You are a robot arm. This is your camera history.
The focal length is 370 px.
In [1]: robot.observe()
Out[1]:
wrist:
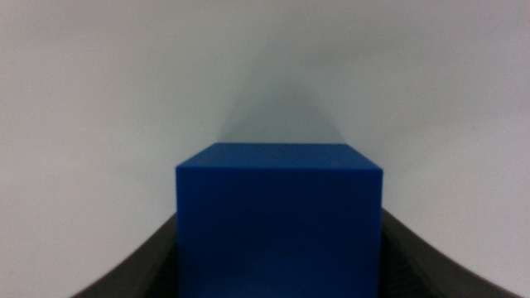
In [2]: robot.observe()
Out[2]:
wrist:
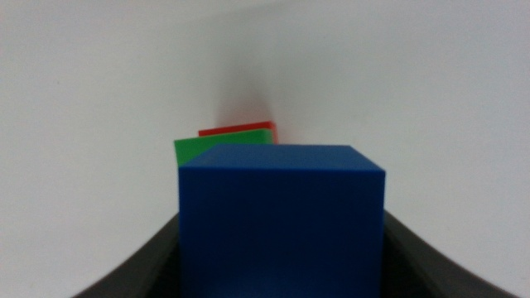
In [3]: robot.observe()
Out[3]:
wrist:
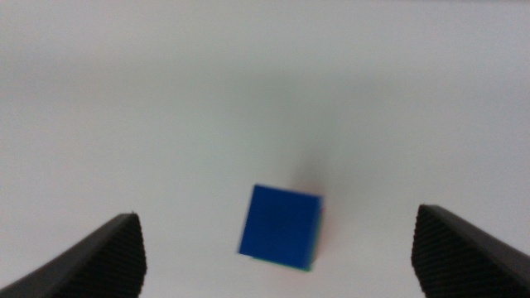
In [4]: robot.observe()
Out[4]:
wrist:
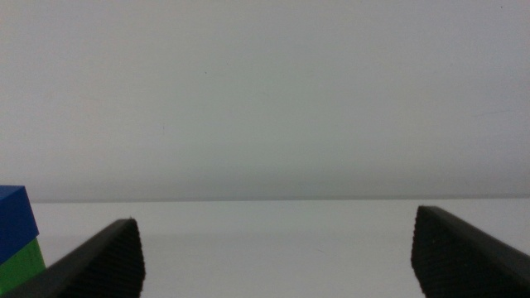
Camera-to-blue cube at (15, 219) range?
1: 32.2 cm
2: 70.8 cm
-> 1: 32.2 cm
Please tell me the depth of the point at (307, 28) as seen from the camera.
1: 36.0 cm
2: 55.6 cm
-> 2: 55.6 cm
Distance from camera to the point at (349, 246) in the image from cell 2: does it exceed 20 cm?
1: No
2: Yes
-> 1: No
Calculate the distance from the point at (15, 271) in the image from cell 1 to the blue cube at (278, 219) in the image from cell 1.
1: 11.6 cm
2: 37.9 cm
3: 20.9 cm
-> 1: 11.6 cm
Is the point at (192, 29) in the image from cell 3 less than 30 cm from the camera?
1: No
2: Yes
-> 1: No
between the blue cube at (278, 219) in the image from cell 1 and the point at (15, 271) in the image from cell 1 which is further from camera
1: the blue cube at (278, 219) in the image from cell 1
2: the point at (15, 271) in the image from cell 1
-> 2: the point at (15, 271) in the image from cell 1
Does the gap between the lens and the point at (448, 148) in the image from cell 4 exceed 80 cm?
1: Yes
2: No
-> 2: No
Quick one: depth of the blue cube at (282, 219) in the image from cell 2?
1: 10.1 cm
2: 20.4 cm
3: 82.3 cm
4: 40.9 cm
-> 1: 10.1 cm
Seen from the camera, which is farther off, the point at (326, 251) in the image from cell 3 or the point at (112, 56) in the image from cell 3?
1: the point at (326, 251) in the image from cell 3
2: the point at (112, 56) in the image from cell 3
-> 2: the point at (112, 56) in the image from cell 3
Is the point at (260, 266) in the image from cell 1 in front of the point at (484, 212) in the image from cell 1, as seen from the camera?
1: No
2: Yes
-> 2: Yes
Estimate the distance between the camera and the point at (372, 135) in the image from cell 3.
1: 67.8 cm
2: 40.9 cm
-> 2: 40.9 cm
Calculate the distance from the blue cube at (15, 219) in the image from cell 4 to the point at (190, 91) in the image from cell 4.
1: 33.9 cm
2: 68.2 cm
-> 1: 33.9 cm
